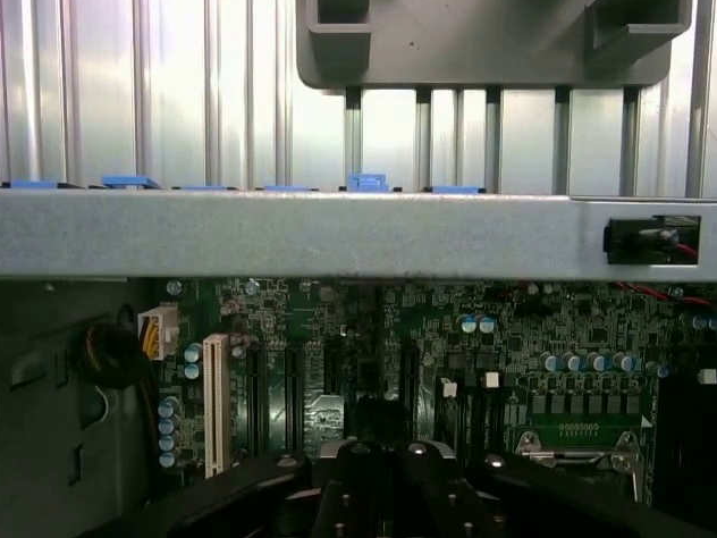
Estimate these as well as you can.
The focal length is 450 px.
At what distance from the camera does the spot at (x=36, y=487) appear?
159 millimetres
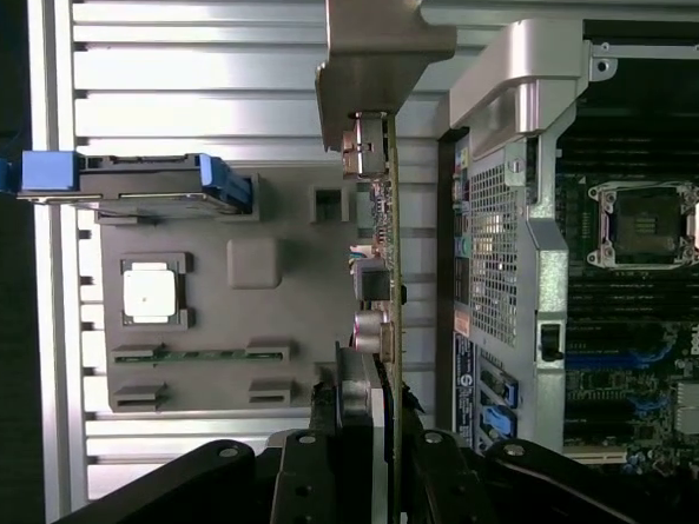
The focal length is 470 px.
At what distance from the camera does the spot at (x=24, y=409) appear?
1282 millimetres
